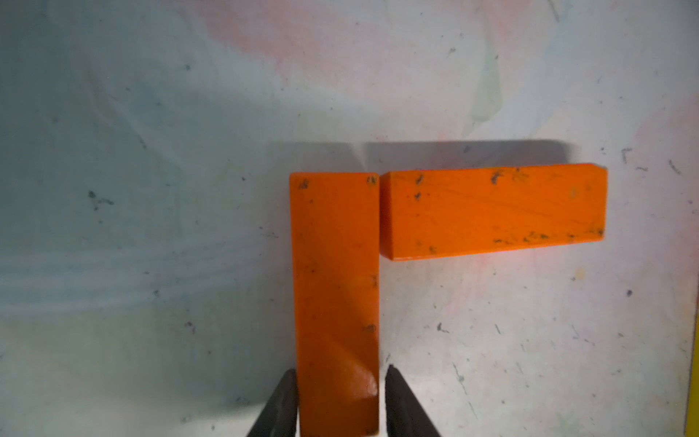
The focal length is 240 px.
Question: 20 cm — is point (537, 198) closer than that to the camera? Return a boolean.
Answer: True

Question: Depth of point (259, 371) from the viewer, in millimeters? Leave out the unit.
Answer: 92

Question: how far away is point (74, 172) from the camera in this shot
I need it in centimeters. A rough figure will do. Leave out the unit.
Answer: 8

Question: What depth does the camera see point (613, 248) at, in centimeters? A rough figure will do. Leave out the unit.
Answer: 11

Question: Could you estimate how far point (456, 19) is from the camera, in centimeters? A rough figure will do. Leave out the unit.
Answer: 9

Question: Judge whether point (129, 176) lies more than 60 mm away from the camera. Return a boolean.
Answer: True

